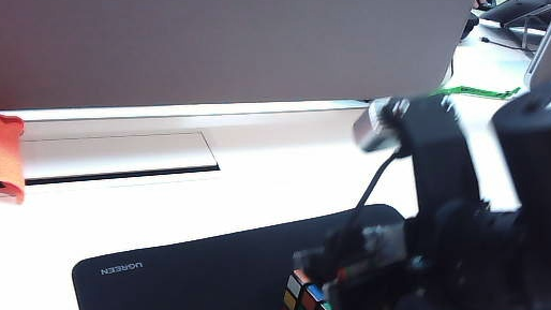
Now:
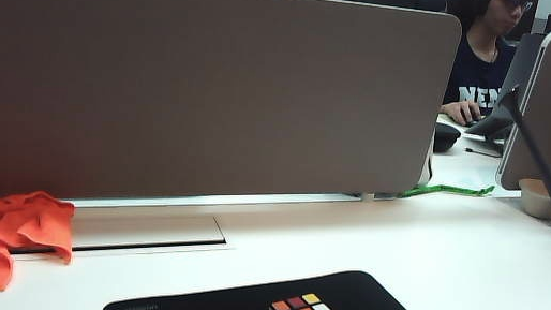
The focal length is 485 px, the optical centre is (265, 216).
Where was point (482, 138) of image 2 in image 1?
[498, 25]
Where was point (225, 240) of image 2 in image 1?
[218, 166]
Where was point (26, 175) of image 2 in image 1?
out of view
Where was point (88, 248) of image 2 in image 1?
[45, 180]
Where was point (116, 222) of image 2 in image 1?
[79, 142]
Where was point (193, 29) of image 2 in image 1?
out of view
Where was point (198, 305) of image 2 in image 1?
[193, 258]
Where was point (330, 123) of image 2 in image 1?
[346, 10]
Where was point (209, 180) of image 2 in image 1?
[194, 85]
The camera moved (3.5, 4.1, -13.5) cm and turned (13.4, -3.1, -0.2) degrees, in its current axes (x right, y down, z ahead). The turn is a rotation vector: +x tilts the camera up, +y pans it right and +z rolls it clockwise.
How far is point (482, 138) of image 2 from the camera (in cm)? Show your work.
Same point in image 1: (498, 25)
Lens distortion: small
With the camera's turn undone = (498, 25) rotated by (-13.4, 3.1, 0.2) degrees = (516, 145)
Disparity in x = 516 - 482 = 34 px
Pixels from centre = 516 - 265 = 251 px
Depth = (focal length · move right - pixels from centre · move ahead) / disparity = (485 · 3.5 - 251 · (-13.5)) / 34 = (1697.5 - (-3388.5)) / 34 = 5086 / 34 = 149.6 cm
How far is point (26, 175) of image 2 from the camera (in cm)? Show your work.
Same point in image 1: out of view, so can't triangulate
Depth ≈ 72.2 cm
